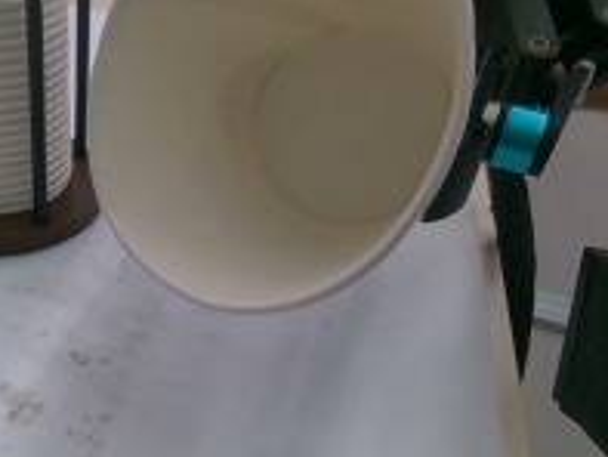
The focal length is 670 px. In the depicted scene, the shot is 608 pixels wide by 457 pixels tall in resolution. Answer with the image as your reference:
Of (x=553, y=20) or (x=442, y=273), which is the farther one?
(x=442, y=273)

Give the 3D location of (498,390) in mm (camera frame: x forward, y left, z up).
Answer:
(287, -77, -66)

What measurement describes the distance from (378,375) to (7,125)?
188mm

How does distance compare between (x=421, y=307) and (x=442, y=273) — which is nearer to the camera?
(x=421, y=307)

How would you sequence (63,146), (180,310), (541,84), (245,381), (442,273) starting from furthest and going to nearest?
1. (442,273)
2. (63,146)
3. (180,310)
4. (245,381)
5. (541,84)

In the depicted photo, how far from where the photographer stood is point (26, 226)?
29.4 centimetres

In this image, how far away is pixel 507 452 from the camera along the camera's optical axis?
0.26 metres

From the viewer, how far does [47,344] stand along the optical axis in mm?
255

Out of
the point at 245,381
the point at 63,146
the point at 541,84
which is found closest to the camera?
the point at 541,84

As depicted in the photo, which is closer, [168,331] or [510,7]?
[510,7]

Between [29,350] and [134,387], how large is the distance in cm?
4.6

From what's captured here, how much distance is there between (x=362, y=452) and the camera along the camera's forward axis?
245mm

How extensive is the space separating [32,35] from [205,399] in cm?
15.6

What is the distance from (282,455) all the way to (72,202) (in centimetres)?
16.2

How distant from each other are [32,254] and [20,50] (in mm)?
93

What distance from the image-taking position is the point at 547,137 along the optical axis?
6.72 inches

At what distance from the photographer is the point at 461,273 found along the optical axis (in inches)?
13.76

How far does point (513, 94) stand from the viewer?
17.6cm

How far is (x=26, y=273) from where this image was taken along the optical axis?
0.28m

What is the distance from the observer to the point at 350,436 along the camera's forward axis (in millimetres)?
250

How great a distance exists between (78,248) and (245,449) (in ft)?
0.43

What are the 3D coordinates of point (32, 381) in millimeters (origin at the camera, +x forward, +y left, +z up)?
(238, 102, -58)

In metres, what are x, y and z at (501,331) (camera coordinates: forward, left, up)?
(0.318, -0.086, -0.047)
